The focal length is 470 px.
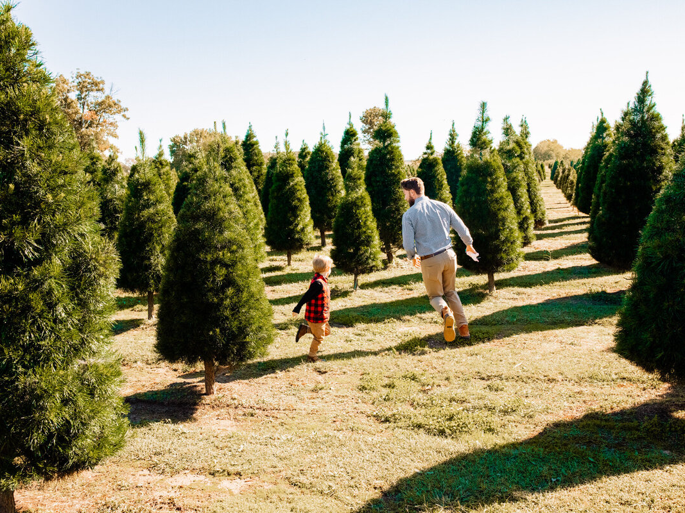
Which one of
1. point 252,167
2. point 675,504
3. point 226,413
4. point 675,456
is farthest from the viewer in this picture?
point 252,167

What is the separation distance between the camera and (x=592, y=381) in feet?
23.3

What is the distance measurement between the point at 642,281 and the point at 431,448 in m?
3.30

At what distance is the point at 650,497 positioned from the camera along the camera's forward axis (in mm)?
4214

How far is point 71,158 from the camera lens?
4486mm

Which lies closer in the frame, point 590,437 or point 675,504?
point 675,504

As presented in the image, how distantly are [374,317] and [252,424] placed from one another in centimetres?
577

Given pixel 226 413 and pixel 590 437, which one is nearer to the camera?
pixel 590 437

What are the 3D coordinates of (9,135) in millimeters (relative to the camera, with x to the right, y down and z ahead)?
(-2951, -1073, 4221)

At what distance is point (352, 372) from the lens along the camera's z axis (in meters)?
8.26

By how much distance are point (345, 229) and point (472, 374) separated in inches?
309

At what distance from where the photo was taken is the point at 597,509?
4.12m

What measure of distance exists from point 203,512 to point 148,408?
323 cm

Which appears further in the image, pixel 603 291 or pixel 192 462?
pixel 603 291

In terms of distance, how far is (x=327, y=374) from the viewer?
8.20 meters

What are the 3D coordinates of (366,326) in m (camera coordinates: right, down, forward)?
(0.58, 1.64, 11.08)

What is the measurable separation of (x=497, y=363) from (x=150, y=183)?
876 cm

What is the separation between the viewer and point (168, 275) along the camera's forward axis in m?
7.03

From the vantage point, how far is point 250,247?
7319 millimetres

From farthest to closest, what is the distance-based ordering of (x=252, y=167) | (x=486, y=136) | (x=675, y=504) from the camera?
(x=252, y=167)
(x=486, y=136)
(x=675, y=504)

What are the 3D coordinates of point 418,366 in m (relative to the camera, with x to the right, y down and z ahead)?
(1.35, 1.96, 8.33)

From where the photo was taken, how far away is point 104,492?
4.82 m

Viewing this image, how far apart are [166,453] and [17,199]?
324 centimetres
